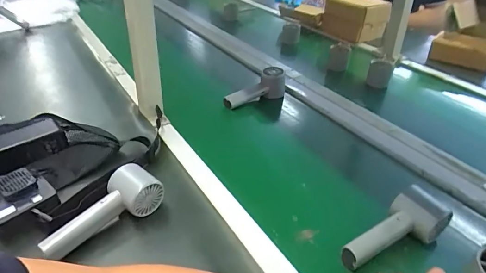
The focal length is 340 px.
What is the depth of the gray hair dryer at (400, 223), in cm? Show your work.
Edge pixels: (351, 271), (431, 195)
Real size ≈ 14.0 cm
Size in pixels = √((431 − 351)² + (271 − 195)²) = 110 px
Distance from the camera = focal length × real size / size in pixels = 340 × 14.0 / 110 = 43.3 cm
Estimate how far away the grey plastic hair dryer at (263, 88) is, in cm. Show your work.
Edge pixels: (223, 99), (285, 84)
Real size ≈ 14.5 cm
Size in pixels = √((285 − 223)² + (99 − 84)²) = 64 px
Distance from the camera = focal length × real size / size in pixels = 340 × 14.5 / 64 = 77.0 cm
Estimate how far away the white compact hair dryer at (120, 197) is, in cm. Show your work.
Edge pixels: (51, 259), (146, 170)
Real size ≈ 17.6 cm
Size in pixels = √((146 − 51)² + (259 − 170)²) = 130 px
Distance from the camera = focal length × real size / size in pixels = 340 × 17.6 / 130 = 46.0 cm
